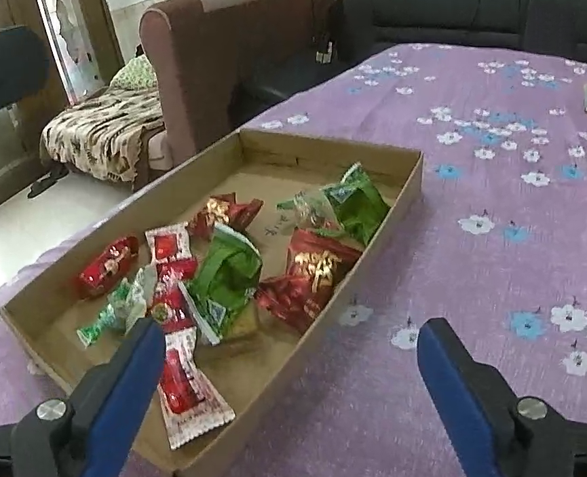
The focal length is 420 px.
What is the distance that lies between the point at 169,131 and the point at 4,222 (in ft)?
5.179

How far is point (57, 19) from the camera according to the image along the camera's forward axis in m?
2.458

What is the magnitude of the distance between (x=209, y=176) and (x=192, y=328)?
0.200 meters

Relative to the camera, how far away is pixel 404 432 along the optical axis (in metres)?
0.187

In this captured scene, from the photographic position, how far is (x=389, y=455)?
0.179m

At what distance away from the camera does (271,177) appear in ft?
1.327

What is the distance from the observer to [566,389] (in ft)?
0.589

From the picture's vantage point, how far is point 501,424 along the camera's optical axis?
0.068m

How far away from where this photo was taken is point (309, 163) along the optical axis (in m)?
0.399

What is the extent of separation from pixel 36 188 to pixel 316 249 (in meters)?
2.833

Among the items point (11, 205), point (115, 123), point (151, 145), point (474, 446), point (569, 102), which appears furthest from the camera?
point (11, 205)

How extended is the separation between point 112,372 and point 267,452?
0.133 m

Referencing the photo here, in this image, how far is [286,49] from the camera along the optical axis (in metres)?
1.616

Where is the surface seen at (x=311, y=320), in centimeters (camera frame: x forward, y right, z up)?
(23.9, 1.1, -4.8)

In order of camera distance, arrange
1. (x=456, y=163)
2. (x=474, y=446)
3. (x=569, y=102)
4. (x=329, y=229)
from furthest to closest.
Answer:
(x=569, y=102) → (x=456, y=163) → (x=329, y=229) → (x=474, y=446)

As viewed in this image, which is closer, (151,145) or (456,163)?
(456,163)

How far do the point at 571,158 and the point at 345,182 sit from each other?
0.804ft

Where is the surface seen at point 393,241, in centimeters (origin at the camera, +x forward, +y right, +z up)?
(30.7, 7.5, -0.2)

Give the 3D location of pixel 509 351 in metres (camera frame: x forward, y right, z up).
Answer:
(0.210, 0.123, -0.066)

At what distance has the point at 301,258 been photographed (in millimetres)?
256

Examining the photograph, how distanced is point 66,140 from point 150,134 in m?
0.868

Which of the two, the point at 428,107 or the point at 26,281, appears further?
the point at 428,107

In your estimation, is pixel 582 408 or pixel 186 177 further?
pixel 186 177
